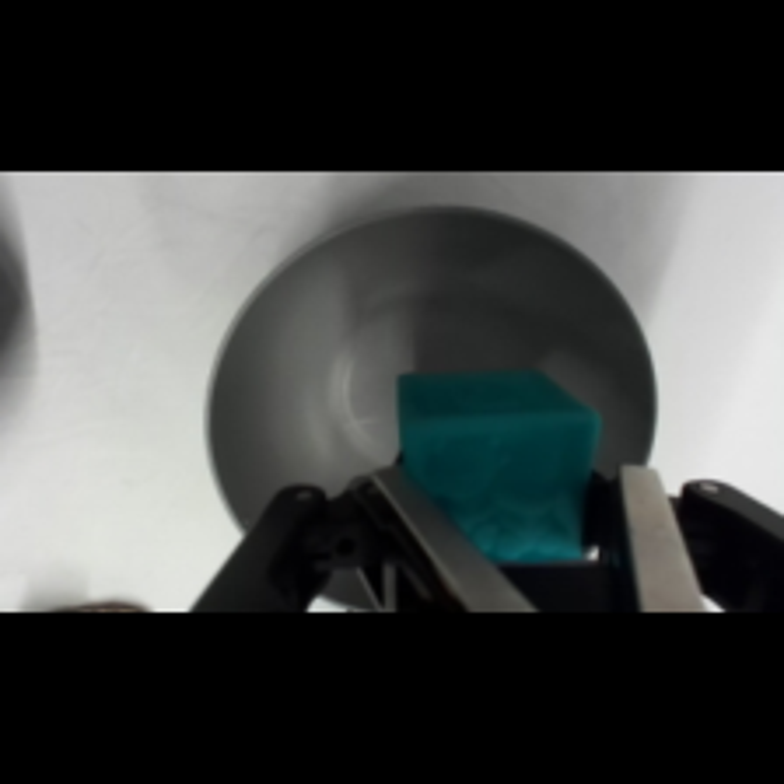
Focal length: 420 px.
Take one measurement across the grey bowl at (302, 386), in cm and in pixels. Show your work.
Real size ≈ 15.7 cm
Edge pixels: (216, 383), (639, 325)
Size in the image = √((639 - 216)² + (383 - 325)²) = 427 px
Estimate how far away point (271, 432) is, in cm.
19.8
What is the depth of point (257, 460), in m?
0.188
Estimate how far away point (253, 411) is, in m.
0.185
